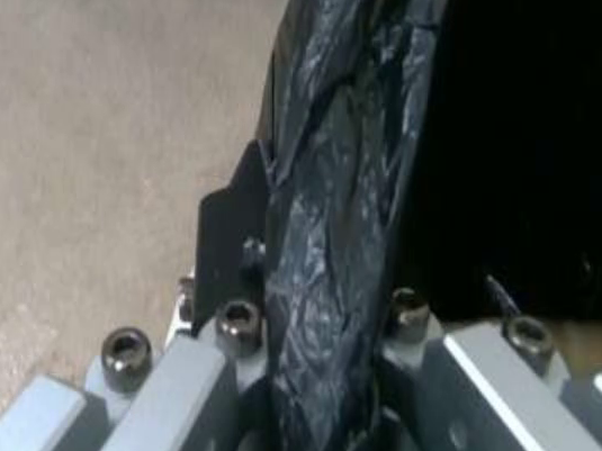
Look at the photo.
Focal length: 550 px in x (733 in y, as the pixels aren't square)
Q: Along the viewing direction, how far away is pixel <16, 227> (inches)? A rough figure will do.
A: Around 19 inches.
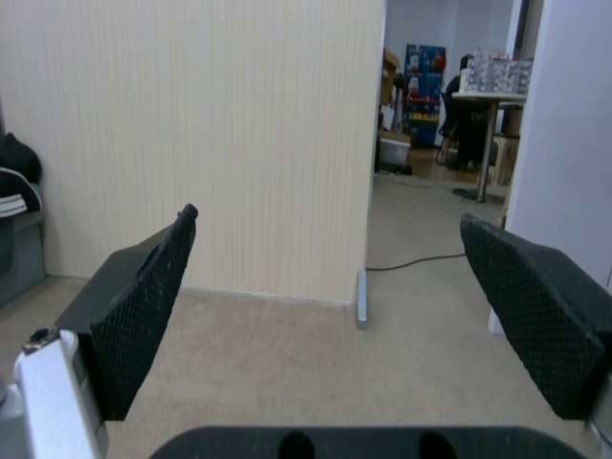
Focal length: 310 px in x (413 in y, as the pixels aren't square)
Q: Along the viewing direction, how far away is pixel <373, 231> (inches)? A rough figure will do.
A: Around 74 inches.
